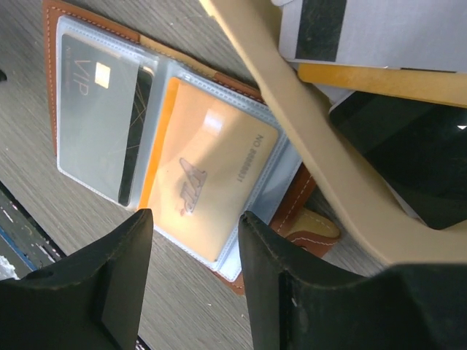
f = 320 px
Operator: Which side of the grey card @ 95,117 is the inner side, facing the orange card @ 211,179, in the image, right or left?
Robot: right
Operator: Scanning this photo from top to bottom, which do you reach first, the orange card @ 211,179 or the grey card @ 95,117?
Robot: the grey card
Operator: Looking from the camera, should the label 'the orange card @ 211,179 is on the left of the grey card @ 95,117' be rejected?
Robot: yes
